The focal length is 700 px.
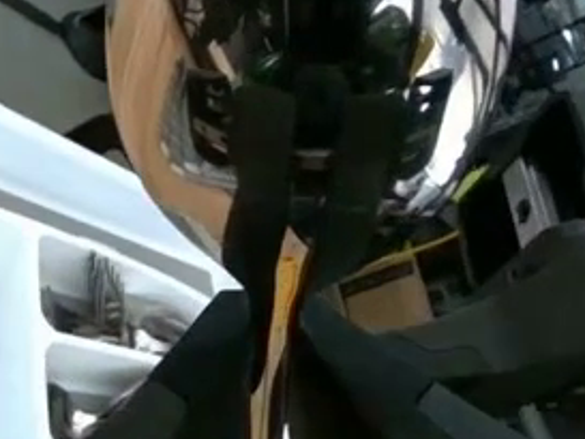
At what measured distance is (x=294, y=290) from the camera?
0.302ft

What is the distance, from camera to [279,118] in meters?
0.081

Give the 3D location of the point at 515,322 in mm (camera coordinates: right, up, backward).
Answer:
(44, -21, -150)

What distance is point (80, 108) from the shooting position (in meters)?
2.033

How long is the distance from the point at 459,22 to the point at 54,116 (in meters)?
1.957

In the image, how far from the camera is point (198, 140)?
0.085 meters

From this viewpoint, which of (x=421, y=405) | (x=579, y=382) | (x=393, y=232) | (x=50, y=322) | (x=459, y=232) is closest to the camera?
(x=421, y=405)

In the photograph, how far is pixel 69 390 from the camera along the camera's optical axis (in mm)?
354

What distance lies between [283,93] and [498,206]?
13.2cm

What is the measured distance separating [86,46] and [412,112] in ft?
7.533

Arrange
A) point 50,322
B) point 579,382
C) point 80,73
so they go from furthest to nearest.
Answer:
point 80,73, point 50,322, point 579,382

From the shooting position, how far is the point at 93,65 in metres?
2.187

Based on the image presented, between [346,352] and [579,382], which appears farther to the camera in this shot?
[579,382]

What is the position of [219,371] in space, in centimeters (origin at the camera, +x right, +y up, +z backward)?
(-0.8, -1.6, -7.5)

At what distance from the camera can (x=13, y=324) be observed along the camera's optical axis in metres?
0.326

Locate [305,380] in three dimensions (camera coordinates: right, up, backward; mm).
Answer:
(1, -19, -83)

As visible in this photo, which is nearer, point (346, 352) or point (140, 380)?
point (346, 352)

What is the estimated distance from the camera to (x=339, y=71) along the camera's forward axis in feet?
0.265

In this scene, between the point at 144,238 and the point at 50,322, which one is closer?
the point at 50,322

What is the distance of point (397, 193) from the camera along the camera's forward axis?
0.289 feet

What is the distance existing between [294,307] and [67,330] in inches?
12.06

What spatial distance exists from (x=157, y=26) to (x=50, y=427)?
0.301 metres

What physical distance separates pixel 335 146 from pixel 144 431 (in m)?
0.039
